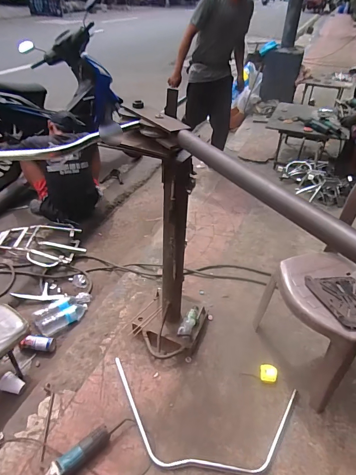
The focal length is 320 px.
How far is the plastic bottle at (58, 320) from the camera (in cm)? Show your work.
Endpoints: (38, 330), (87, 309)
Actual span ~ 28.5 cm
Span in pixels = sqrt((87 - 38)**2 + (330 - 309)**2) = 53 px
Distance = focal length * actual span / span in pixels = 320 * 28.5 / 53 = 172.1 cm
